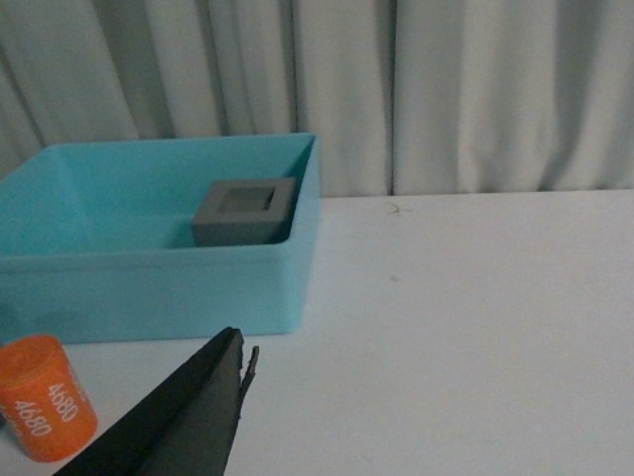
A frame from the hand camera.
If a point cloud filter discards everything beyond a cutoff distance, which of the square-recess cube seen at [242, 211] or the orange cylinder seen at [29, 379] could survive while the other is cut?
the orange cylinder
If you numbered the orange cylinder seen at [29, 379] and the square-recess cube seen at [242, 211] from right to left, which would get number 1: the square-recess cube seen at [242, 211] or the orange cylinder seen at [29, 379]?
the square-recess cube
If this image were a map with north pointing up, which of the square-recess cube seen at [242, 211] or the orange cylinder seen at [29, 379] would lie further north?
the square-recess cube
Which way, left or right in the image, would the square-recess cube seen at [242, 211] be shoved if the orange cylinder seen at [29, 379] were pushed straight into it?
right
